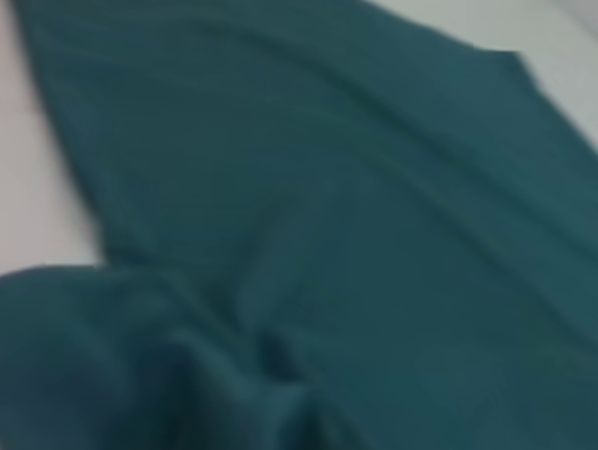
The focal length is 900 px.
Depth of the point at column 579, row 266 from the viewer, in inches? About 22.7 inches from the camera.
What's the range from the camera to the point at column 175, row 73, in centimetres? About 52.4 centimetres.
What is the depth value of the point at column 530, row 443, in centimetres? It's roughly 39.4 centimetres from the lens.
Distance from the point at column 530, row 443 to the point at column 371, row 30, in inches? The distance is about 17.7 inches.
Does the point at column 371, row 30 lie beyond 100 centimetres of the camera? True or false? False.
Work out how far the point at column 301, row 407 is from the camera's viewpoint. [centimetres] Roughly 31.0 centimetres from the viewpoint.
